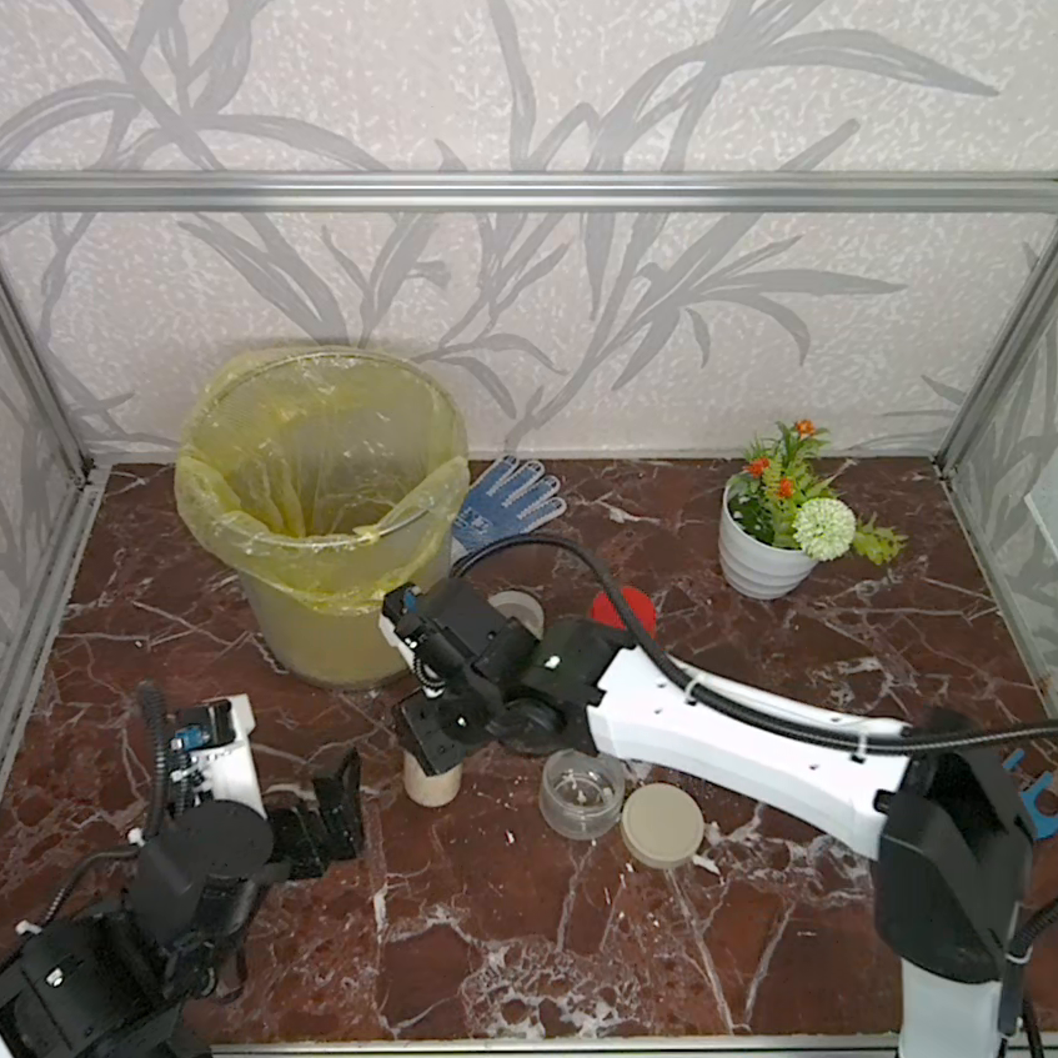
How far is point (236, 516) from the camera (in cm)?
79.9
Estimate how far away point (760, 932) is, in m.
0.85
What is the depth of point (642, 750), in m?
0.57
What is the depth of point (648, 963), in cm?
83.3
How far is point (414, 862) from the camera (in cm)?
89.3
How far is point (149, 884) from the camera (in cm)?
52.4
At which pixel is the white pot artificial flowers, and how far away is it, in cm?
(776, 514), 98.6 cm
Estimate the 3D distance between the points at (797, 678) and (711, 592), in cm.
14.1
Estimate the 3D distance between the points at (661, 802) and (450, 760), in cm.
28.6
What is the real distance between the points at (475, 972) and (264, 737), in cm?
32.5
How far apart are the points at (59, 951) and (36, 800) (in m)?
0.46
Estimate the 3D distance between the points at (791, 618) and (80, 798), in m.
0.80
